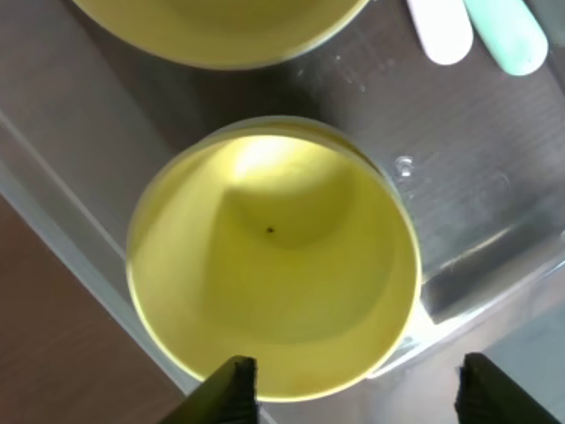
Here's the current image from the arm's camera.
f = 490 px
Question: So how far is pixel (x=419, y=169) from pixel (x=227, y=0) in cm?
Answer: 11.0 cm

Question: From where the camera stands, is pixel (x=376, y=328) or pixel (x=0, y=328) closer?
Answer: pixel (x=376, y=328)

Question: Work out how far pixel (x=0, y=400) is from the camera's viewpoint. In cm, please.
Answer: 27.1 cm

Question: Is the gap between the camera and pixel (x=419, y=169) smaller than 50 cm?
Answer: yes

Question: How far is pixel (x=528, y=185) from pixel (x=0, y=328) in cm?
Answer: 26.9 cm

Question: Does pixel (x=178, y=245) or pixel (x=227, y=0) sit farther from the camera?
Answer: pixel (x=227, y=0)

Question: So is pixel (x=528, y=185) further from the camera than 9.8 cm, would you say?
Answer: yes

